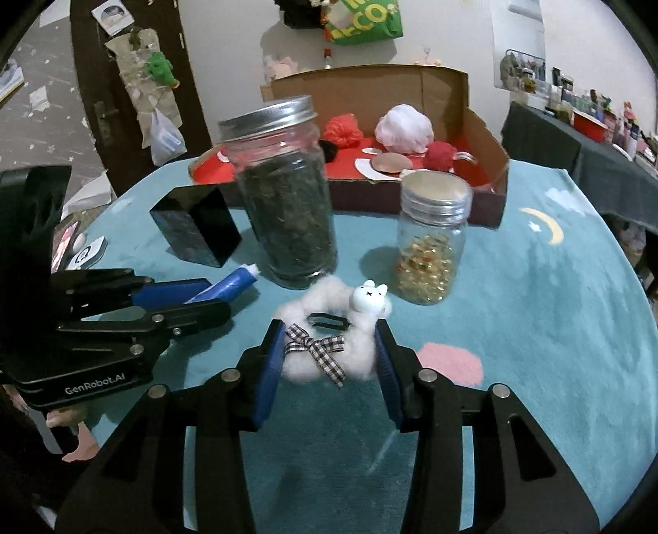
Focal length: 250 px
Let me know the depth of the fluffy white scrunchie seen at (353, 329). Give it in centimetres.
Approx. 11.2 cm.
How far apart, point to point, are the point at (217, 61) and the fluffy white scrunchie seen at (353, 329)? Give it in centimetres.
Approx. 172.7 cm.
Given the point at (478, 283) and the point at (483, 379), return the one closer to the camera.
The point at (483, 379).
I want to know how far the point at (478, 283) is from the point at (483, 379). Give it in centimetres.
Approx. 7.6 cm.
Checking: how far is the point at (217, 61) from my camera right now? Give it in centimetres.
Approx. 108.0 cm.
